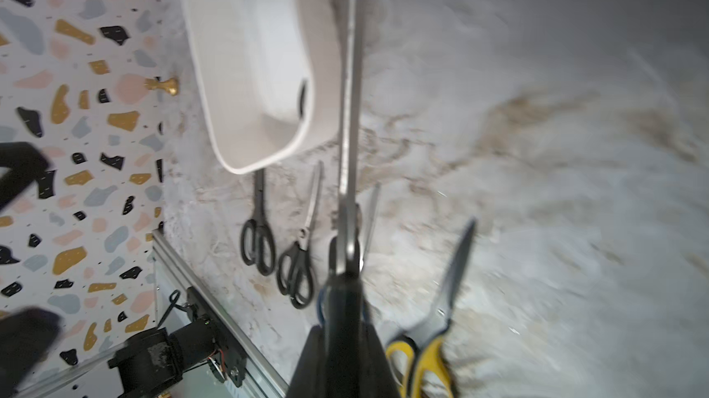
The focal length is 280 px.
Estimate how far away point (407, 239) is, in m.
0.242
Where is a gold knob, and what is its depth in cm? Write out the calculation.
Pixel: (169, 86)
Endpoints: (145, 86), (178, 86)
Span in the image = 178 − 145 = 33 px
Physical span ≈ 5.4 cm
Distance from the camera = focal length × physical span ÷ span in the image = 280 × 5.4 ÷ 33 = 45.8 cm
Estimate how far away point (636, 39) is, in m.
0.143
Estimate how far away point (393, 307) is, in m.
0.260
